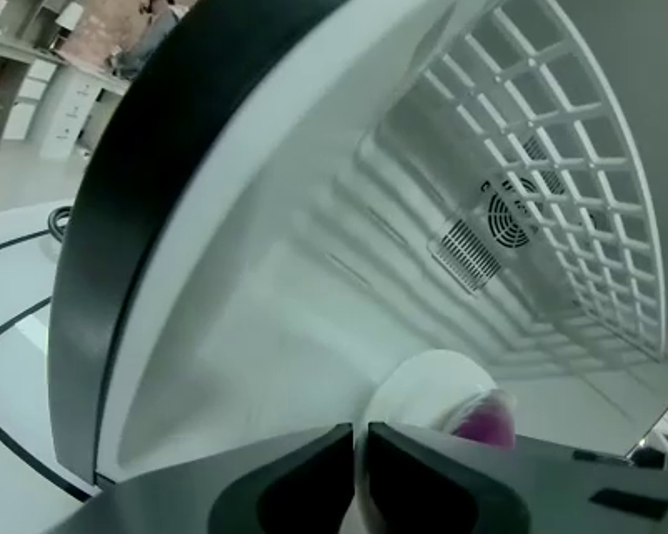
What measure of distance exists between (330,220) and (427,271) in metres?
0.123

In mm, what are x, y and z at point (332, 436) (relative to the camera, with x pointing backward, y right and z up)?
(-83, -2, -64)

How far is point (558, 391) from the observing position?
222 mm

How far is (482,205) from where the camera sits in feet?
0.828

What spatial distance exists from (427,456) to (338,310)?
0.217 metres

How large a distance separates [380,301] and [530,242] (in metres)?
0.199

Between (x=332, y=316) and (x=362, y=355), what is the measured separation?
62mm

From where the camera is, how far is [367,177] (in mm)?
245

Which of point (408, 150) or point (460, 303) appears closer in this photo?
point (408, 150)

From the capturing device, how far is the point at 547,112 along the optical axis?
0.706 ft

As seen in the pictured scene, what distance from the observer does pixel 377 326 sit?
0.287 metres

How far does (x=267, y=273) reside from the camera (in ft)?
0.832

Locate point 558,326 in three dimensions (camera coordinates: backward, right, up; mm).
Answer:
(-275, 322, -77)

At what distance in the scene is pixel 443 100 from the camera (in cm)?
18.2

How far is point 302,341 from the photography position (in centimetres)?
26.1

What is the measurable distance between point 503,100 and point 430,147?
11.1 cm

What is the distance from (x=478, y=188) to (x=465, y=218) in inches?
1.43

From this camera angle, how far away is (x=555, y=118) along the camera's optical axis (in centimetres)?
10.9

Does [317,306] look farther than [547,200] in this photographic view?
Yes

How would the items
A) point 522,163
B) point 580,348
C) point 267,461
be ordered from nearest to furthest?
1. point 267,461
2. point 522,163
3. point 580,348

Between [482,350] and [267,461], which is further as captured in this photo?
[482,350]

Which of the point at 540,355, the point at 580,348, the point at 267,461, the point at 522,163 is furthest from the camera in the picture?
the point at 540,355

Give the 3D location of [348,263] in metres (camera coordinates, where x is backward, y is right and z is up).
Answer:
(-0.267, 0.016, 0.004)
